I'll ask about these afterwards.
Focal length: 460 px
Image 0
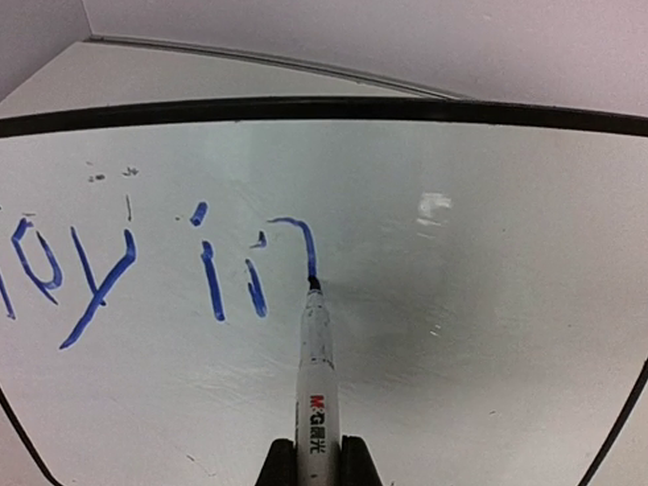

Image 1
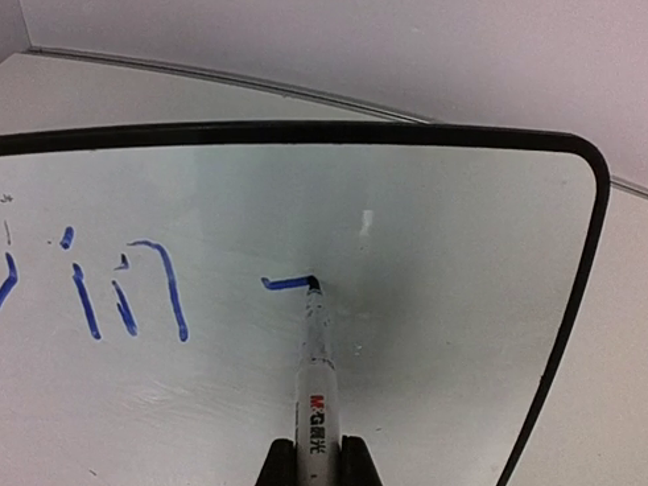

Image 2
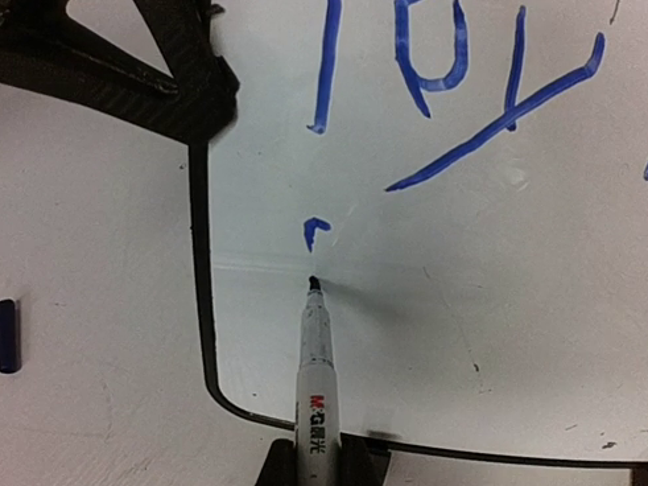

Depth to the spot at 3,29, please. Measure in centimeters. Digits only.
8.4
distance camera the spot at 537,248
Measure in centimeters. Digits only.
12.8
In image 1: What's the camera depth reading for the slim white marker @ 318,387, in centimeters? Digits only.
9.6
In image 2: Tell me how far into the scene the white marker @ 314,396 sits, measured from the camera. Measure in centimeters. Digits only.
10.2
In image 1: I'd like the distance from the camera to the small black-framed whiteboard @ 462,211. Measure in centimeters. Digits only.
13.1
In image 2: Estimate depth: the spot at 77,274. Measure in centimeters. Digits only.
24.9
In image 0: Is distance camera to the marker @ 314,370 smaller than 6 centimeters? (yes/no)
no
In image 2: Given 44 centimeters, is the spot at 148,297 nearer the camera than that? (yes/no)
yes
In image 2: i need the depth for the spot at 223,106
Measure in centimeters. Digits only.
11.6
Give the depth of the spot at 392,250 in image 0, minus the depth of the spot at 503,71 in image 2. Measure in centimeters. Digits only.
3.3
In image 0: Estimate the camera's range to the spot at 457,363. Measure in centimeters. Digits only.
15.5
